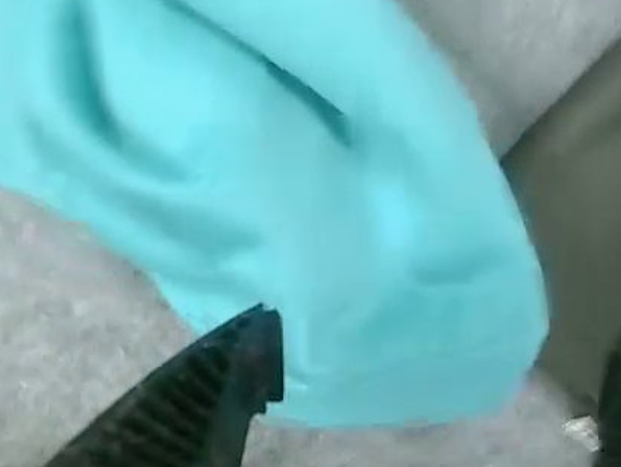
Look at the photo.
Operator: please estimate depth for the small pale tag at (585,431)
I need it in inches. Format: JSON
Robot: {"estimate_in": 9.5}
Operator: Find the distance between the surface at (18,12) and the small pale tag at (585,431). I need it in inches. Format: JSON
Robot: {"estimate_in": 8.7}
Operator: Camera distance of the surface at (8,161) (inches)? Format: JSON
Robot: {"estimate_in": 7.3}
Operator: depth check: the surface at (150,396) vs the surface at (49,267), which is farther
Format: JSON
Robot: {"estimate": "surface at (49,267)"}
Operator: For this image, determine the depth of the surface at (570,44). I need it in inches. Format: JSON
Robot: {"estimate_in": 7.7}
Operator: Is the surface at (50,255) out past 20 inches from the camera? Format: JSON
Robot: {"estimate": false}
